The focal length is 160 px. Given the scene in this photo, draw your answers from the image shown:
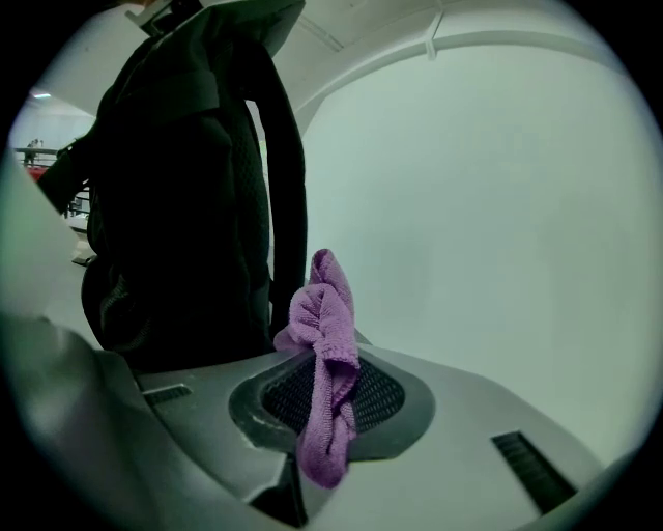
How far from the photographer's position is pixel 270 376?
6.0cm

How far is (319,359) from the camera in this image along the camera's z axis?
0.085 meters

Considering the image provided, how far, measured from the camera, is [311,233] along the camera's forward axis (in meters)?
0.703

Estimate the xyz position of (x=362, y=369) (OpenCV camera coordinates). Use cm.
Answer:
(1.6, 6.0, 8.0)

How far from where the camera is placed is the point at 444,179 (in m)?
0.316

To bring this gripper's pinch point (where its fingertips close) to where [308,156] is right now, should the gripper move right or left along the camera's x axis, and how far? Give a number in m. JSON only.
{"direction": "left", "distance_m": 0.169}

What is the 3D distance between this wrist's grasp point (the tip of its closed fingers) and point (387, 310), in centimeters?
31.8

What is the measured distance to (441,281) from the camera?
30.0 centimetres

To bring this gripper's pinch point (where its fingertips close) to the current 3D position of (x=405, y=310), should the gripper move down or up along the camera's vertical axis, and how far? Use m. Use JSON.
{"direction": "down", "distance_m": 0.053}

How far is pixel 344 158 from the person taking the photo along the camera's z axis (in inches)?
24.56

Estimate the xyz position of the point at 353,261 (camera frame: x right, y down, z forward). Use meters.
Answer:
(0.063, -0.015, 0.497)

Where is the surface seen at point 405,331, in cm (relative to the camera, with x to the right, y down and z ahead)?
(16.9, 15.4, 33.7)

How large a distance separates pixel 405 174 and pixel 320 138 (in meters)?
0.790

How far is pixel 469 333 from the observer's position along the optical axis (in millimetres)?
237

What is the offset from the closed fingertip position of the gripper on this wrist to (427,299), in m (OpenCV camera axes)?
(0.216, 0.020, 0.210)

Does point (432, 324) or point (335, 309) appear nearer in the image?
point (335, 309)

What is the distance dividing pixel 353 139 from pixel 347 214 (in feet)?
1.292

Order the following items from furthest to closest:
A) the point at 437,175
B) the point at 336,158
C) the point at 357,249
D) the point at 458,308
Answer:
the point at 336,158, the point at 357,249, the point at 437,175, the point at 458,308

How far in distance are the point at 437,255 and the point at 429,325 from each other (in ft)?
0.512

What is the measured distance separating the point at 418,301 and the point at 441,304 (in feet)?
0.178

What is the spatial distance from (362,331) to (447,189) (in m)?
0.439

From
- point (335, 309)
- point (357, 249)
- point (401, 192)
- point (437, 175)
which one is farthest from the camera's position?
point (357, 249)

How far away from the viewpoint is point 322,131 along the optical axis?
866 millimetres

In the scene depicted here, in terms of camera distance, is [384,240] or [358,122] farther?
[358,122]

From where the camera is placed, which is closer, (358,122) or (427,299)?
(427,299)

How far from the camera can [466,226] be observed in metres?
0.274
